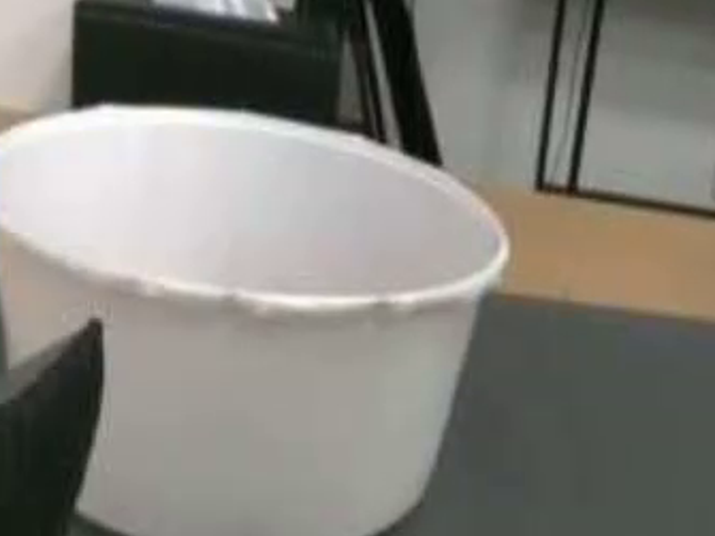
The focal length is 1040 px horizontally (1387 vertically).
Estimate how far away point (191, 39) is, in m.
0.768
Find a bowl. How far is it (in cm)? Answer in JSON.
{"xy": [240, 323], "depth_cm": 35.6}
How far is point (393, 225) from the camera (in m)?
0.532
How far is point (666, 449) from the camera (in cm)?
55.1
